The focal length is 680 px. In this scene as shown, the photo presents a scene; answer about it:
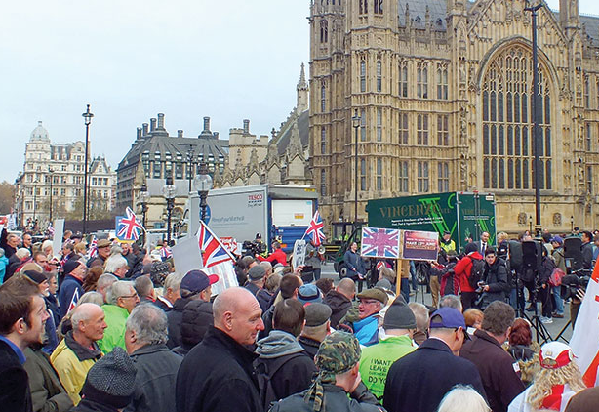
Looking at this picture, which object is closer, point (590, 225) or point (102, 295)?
point (102, 295)

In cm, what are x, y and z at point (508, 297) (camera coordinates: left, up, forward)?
(-460, -200, 1447)

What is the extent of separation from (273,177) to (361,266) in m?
37.8

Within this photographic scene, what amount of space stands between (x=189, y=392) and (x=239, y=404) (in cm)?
34

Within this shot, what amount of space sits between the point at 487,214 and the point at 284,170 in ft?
102

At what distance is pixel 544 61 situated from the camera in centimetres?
4612

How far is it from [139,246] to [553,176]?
32134 mm

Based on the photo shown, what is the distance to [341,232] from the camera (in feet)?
147

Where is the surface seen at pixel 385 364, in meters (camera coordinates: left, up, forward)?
(-0.65, -1.18, 5.06)

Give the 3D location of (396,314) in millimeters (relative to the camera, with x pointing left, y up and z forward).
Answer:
(-772, -854, 5301)

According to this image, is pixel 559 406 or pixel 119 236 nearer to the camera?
pixel 559 406

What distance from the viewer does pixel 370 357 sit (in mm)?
5144

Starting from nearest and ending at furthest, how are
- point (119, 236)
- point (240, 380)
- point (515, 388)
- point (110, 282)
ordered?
point (240, 380) → point (515, 388) → point (110, 282) → point (119, 236)

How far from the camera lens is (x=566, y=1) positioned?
46.5 metres

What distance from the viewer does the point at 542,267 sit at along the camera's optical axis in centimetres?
1607

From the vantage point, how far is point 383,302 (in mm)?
7528

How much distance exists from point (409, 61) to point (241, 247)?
22199mm

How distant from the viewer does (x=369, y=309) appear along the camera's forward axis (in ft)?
23.6

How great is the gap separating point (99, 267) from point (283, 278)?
3.31 m

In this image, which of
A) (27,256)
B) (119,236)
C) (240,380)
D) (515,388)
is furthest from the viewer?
(119,236)

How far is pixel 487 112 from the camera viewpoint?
45.3 meters

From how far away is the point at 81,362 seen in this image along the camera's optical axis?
540 cm

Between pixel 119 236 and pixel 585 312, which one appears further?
pixel 119 236
